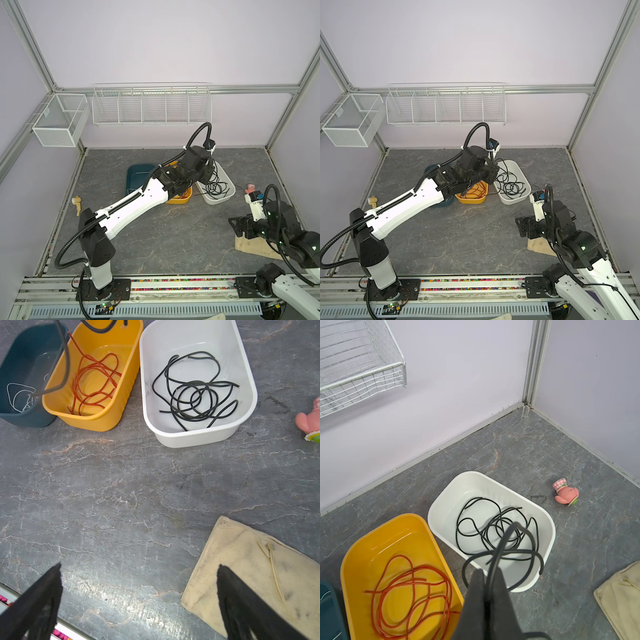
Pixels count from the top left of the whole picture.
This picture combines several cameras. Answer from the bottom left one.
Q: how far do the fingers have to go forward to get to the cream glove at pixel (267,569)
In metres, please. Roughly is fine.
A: 0.09 metres
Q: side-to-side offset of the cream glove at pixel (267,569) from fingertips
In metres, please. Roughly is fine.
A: Right: 0.17 metres
